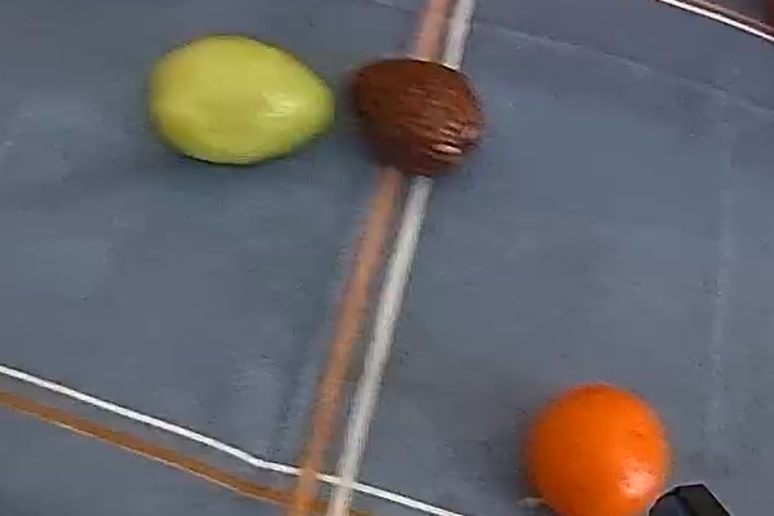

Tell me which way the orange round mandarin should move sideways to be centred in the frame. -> Left
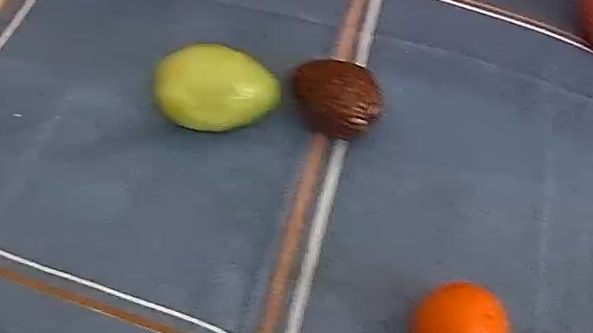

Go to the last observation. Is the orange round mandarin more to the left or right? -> Right
